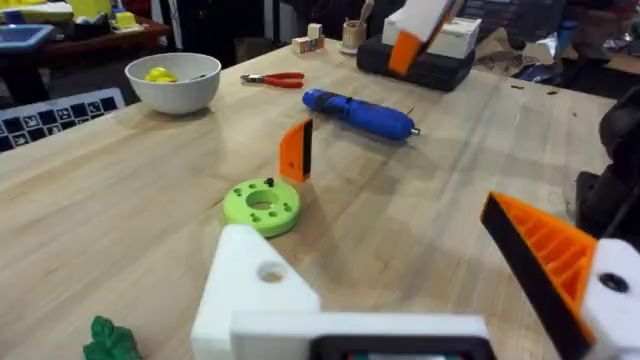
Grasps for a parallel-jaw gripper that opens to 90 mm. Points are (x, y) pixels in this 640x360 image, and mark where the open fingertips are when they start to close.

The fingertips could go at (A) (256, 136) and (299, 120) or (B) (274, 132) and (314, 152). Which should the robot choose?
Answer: B

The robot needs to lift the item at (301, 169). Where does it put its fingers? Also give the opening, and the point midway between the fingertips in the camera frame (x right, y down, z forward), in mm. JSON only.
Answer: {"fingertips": [[275, 140], [317, 142]], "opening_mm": 53, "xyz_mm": [-26, -54, 459]}

